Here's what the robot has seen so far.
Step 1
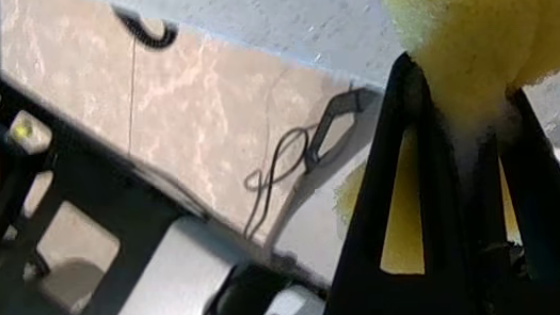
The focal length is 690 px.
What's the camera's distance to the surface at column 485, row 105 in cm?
9.9
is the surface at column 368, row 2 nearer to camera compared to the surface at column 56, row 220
Yes
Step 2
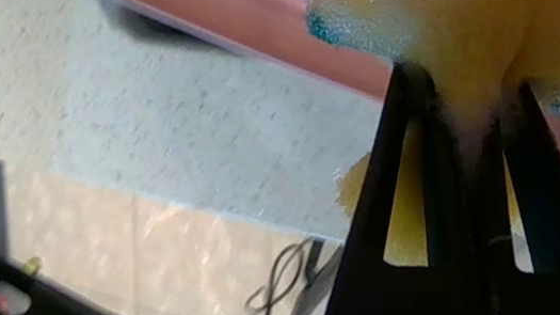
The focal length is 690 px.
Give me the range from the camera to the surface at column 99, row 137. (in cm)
45.5
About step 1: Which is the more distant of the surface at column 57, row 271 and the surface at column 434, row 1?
surface at column 57, row 271
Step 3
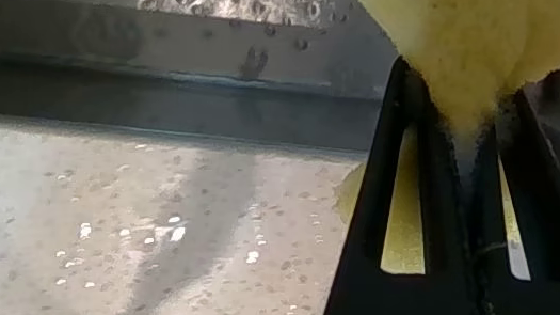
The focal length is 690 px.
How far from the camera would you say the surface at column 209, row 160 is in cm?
34.6
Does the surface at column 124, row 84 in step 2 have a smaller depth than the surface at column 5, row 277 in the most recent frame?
No
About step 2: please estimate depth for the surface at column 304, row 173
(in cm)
38.7
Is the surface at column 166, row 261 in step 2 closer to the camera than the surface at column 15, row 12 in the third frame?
No
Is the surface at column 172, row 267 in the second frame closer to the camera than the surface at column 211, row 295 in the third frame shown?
No
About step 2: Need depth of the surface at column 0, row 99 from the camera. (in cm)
49.0
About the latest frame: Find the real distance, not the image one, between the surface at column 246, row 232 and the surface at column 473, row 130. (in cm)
26.0
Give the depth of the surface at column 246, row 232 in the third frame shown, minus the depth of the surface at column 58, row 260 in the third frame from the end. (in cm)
-17.3
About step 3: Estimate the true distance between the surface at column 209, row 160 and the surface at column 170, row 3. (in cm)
22.1
